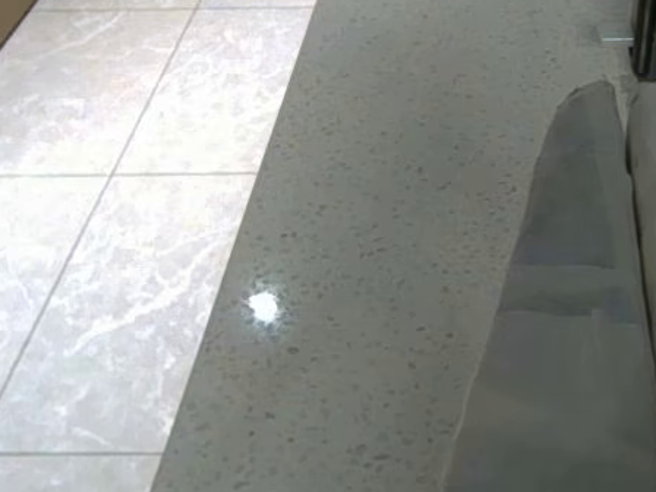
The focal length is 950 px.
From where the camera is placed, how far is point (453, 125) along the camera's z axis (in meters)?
0.49

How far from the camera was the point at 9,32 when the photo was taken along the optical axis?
2428 mm

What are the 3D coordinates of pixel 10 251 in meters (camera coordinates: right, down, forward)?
(-0.541, 0.003, 1.837)

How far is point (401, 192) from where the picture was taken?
1.511 feet

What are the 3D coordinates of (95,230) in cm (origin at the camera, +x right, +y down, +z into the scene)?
(-40.2, -3.3, 184.2)

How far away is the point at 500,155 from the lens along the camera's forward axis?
0.47 metres

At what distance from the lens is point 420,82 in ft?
1.73

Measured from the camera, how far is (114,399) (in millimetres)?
1547

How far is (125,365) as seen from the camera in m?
1.59

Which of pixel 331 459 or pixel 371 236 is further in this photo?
pixel 371 236

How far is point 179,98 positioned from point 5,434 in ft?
2.77

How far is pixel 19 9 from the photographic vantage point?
2469 mm

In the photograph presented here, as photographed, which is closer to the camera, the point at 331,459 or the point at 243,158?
the point at 331,459

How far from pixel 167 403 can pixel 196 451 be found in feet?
3.84

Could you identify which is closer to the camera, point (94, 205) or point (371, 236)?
point (371, 236)

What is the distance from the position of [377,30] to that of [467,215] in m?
0.18

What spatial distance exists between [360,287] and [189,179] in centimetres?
152.1
